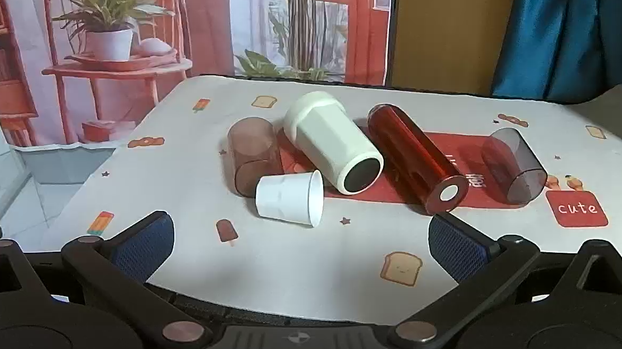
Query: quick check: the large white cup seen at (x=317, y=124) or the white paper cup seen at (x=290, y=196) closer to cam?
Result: the white paper cup
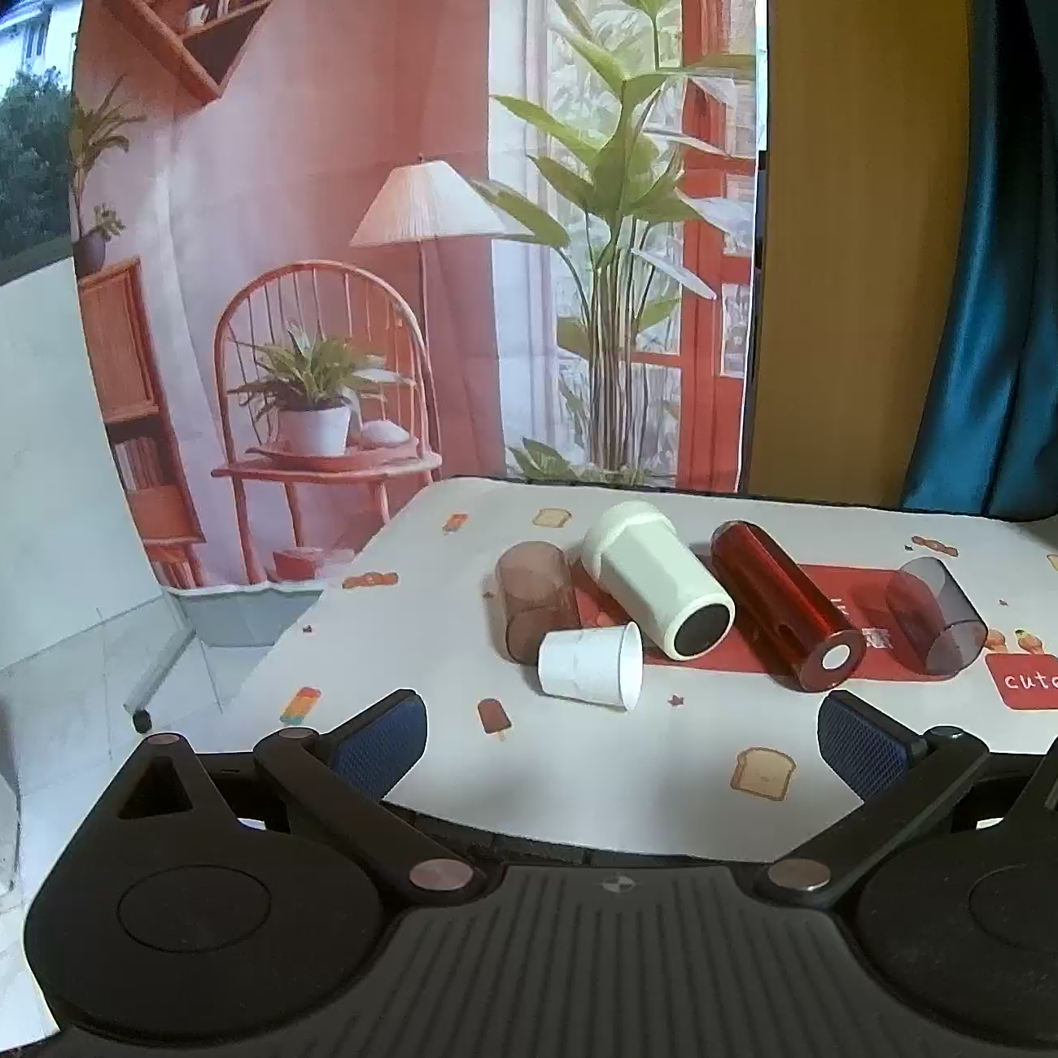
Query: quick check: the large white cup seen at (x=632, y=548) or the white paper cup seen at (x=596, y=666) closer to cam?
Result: the white paper cup
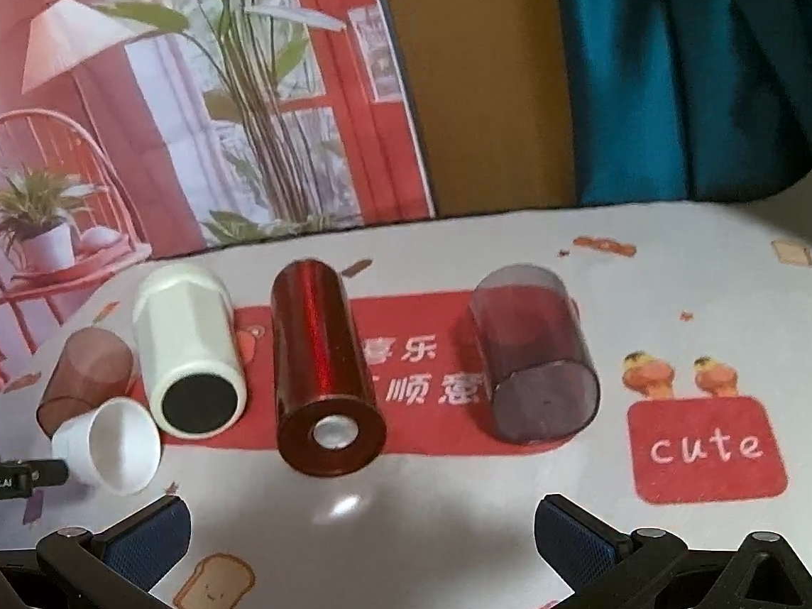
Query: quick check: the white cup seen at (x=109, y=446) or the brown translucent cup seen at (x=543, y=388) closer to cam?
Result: the brown translucent cup
